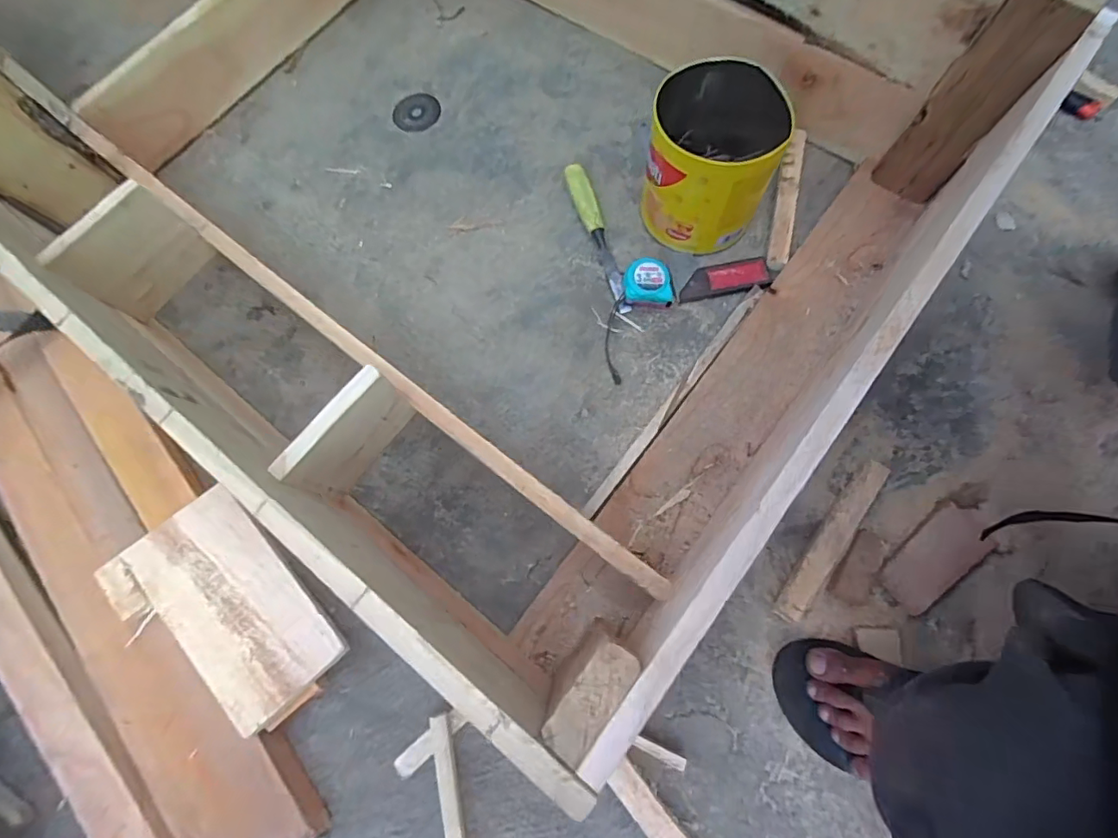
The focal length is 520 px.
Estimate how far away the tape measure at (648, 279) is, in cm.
67.3
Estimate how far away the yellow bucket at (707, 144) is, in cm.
65.1
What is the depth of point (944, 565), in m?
0.564
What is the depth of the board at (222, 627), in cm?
54.3
